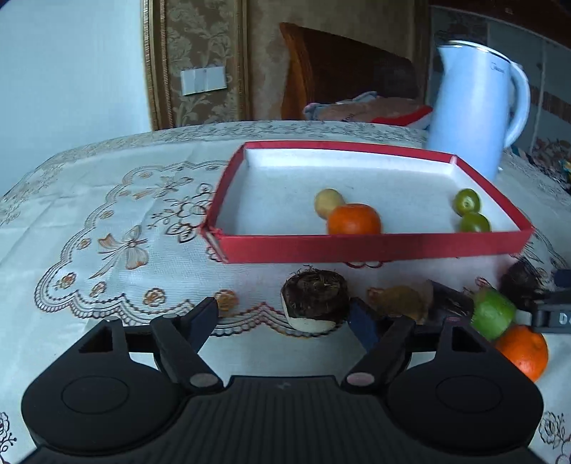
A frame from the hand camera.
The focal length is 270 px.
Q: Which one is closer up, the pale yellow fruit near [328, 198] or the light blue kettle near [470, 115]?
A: pale yellow fruit
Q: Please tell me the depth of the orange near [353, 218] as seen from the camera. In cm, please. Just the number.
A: 19.3
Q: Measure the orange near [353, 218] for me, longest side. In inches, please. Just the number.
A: 1.6
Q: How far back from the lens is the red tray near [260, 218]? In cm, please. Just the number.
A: 24.9
